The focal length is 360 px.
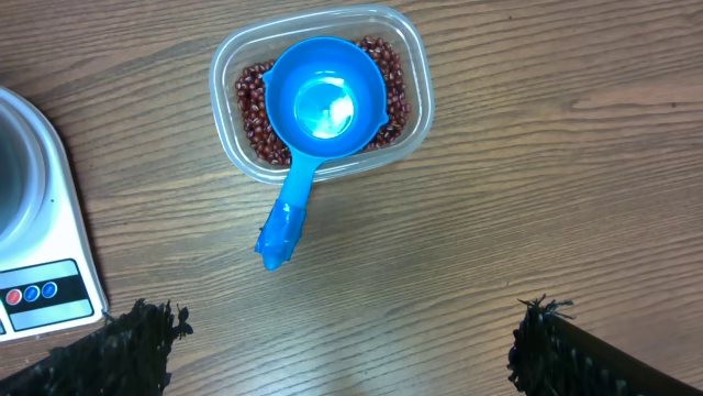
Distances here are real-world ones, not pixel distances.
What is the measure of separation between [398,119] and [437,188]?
0.100 metres

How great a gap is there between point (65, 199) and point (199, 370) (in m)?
0.193

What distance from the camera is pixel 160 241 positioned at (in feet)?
1.067

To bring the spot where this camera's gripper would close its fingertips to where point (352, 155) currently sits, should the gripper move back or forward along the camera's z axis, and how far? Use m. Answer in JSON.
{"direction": "forward", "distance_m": 0.172}

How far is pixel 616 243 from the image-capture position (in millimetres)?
370

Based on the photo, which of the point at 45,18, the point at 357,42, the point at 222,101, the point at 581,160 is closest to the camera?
the point at 222,101

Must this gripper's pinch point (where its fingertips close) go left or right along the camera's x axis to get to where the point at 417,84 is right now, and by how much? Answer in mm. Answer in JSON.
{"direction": "right", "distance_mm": 53}

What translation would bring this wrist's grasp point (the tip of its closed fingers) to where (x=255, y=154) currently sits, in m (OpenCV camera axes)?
(-0.070, -0.066, 0.173)

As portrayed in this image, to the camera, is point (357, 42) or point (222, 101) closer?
point (222, 101)

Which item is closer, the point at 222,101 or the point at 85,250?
the point at 222,101

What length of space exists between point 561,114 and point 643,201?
0.427 feet

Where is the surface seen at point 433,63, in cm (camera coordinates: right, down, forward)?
(8.0, -12.6, 33.7)

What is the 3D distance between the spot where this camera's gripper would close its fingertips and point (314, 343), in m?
0.277

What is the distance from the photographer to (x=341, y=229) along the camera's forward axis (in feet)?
1.117

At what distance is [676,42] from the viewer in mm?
358

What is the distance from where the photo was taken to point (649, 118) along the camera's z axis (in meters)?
0.362

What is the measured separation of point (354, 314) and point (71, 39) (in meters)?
0.353

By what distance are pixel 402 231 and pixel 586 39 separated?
26.3 centimetres

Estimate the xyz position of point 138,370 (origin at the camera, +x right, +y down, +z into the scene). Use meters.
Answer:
(-0.049, 0.040, 0.082)

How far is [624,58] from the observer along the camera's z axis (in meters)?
0.354

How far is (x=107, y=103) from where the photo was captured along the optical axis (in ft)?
1.022

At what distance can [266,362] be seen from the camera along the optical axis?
1.128 ft

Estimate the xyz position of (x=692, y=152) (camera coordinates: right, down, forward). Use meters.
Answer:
(0.360, -0.046, 0.370)

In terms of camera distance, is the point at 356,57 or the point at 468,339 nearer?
the point at 356,57

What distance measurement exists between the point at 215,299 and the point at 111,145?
0.549 feet

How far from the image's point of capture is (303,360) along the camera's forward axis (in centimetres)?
34.7

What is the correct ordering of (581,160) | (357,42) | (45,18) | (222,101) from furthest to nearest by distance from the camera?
(581,160) → (45,18) → (357,42) → (222,101)
